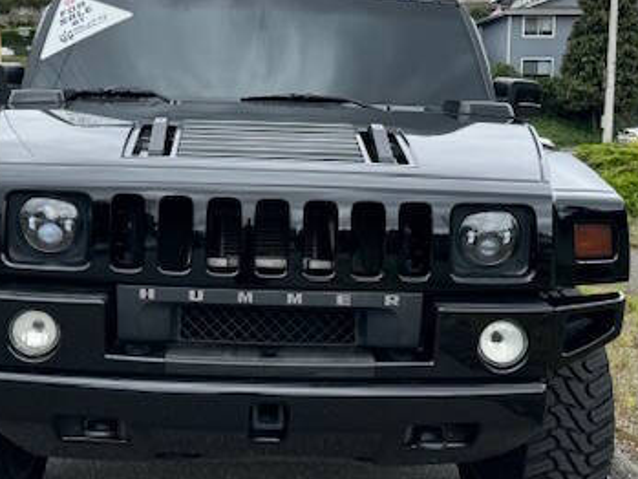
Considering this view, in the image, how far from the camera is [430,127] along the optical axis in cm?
331

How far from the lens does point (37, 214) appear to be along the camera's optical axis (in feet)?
8.17

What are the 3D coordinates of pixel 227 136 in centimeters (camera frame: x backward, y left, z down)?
(-293, 29, -33)

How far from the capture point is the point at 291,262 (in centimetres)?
252

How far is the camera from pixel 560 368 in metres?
2.69

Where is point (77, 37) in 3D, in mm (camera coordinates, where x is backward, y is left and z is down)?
(-3893, 1041, -872)

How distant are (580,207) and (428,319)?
0.56 metres

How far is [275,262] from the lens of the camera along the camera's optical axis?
2538mm

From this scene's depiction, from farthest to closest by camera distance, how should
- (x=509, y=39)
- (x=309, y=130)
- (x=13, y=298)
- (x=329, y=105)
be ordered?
(x=509, y=39) → (x=329, y=105) → (x=309, y=130) → (x=13, y=298)

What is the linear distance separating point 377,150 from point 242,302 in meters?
0.67

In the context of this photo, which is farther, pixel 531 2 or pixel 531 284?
pixel 531 2

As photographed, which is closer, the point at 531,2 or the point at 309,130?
the point at 309,130

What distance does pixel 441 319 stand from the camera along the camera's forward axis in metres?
2.53

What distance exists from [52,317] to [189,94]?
150 cm

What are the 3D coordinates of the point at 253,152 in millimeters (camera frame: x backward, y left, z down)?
(-2735, 196, -259)

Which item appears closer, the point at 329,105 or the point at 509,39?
the point at 329,105

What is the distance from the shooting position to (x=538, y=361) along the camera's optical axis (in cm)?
262

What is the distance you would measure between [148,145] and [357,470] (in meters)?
1.96

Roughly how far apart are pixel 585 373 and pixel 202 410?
53.1 inches

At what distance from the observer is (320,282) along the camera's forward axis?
8.29ft

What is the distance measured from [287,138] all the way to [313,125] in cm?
28

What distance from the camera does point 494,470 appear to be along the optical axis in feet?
11.0

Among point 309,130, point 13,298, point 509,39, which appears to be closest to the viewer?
point 13,298
